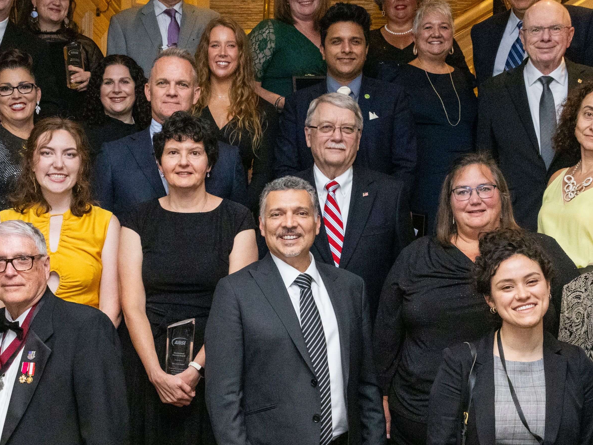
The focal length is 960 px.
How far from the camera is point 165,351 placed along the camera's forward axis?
3.38 m

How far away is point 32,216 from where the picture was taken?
3.69 meters

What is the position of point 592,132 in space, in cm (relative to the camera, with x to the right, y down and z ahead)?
(116, -35, 380)

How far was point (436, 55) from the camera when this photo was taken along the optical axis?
4.78m

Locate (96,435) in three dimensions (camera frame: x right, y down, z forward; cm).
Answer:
(-61, 65, 291)

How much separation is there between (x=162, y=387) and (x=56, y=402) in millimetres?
484

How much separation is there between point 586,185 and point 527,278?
107 cm

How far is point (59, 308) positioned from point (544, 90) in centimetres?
248

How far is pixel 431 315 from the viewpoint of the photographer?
329 cm

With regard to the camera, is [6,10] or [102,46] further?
[102,46]

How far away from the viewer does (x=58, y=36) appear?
4.96 meters

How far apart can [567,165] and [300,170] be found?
3.74ft

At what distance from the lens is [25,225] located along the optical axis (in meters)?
3.04

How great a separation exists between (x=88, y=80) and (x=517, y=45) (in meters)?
2.19

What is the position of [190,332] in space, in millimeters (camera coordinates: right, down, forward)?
(-377, 388, 3378)

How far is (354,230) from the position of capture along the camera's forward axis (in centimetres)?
384

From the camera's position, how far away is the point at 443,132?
4.70m

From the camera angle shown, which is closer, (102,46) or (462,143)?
(462,143)

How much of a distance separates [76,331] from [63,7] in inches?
102

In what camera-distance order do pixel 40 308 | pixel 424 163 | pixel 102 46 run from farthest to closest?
pixel 102 46
pixel 424 163
pixel 40 308

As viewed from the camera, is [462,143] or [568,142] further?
[462,143]

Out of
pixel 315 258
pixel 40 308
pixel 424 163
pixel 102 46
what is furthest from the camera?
pixel 102 46

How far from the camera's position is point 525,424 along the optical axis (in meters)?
2.76
